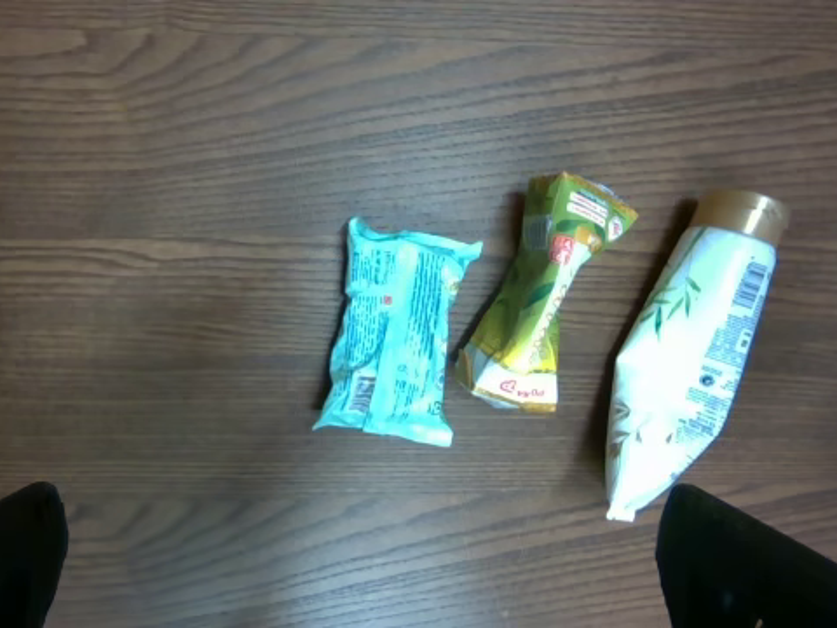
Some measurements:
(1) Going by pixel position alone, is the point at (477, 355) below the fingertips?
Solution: no
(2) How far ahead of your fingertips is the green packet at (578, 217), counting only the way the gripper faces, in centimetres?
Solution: 21.8 centimetres
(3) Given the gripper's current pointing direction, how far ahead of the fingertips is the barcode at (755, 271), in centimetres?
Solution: 23.0 centimetres
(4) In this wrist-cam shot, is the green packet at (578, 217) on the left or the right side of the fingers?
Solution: right
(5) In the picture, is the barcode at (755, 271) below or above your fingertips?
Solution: above
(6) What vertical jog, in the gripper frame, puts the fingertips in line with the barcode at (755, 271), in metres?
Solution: 0.046 metres down
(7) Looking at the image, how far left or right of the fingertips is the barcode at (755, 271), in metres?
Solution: 0.232 metres to the right
